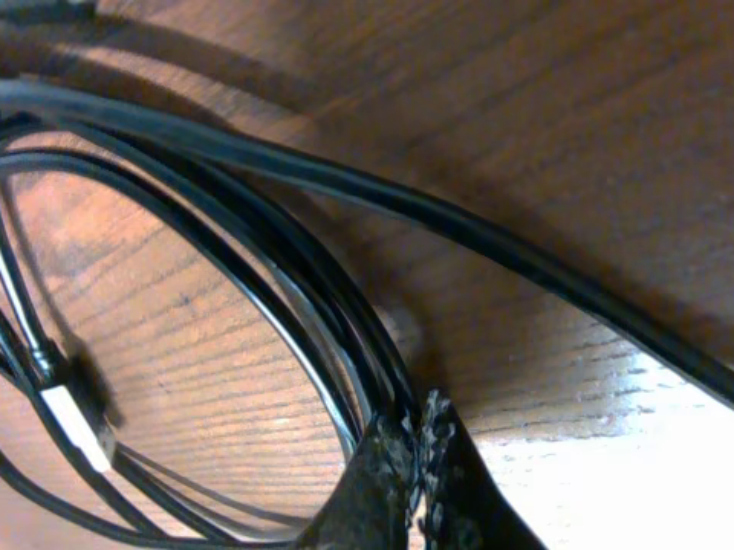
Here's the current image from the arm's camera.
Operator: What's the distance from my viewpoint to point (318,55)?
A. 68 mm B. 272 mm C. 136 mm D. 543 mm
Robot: A.
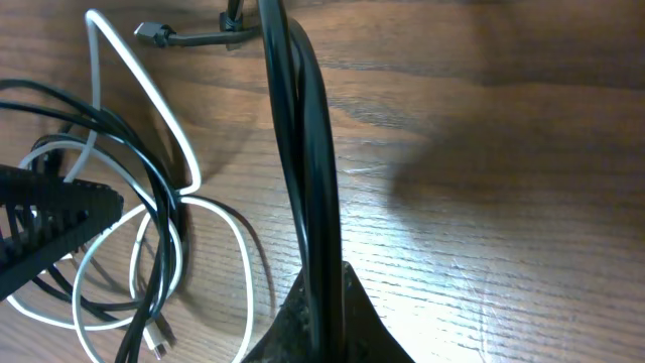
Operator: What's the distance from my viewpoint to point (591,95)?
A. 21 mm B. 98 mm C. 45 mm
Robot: B.
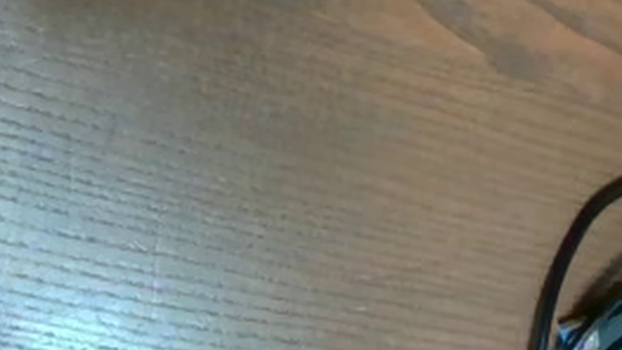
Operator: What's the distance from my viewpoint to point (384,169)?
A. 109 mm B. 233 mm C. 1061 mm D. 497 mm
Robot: B.
